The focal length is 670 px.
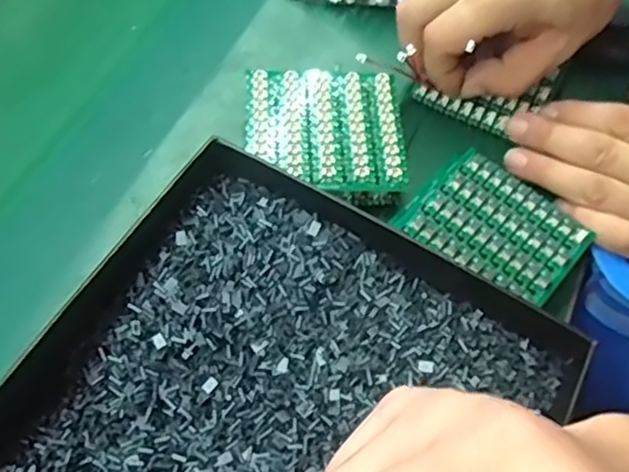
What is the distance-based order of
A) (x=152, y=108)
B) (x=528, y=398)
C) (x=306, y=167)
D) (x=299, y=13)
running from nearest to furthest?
(x=528, y=398) < (x=306, y=167) < (x=152, y=108) < (x=299, y=13)

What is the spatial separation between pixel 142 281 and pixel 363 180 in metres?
0.137

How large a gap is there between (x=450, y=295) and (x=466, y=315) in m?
0.011

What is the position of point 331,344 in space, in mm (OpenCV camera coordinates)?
(7, 45, 278)

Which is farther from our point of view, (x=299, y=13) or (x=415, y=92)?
(x=299, y=13)

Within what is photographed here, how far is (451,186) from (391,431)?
21.7cm

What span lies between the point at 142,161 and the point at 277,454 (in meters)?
0.193

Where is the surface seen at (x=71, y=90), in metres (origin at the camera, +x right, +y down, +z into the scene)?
(-0.153, -0.091, 0.419)

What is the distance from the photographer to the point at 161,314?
275 mm

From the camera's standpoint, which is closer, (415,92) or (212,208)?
(212,208)

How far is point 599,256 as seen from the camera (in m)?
0.363

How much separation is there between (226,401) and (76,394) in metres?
0.059

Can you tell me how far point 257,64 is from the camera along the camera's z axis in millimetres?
434

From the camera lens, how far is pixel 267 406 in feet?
0.902

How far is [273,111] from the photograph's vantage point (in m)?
0.378

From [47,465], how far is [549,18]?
317mm

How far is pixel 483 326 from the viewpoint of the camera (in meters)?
0.282

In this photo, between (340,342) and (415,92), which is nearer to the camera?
(340,342)

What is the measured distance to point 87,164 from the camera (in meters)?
0.384

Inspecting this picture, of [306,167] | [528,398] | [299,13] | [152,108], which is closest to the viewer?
[528,398]

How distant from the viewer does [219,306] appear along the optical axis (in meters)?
0.278

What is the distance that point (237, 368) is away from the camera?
0.915ft

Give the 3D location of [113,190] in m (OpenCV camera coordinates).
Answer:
(-0.112, -0.026, 0.375)
